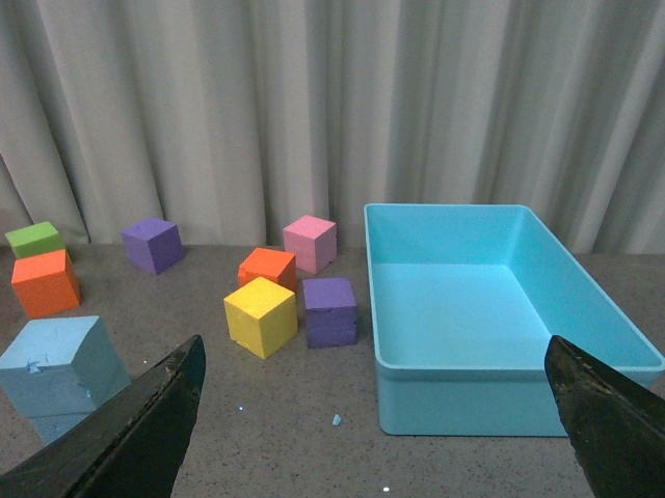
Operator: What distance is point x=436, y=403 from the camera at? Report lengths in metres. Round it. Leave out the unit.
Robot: 0.35
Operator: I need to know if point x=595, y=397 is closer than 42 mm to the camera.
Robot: no
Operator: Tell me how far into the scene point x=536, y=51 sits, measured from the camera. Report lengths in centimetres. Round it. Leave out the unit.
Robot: 59
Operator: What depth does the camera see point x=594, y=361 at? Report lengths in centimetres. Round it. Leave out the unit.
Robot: 9
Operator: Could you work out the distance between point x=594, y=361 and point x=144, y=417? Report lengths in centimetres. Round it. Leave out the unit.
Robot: 9
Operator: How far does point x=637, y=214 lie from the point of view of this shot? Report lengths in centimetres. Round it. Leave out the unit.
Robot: 68
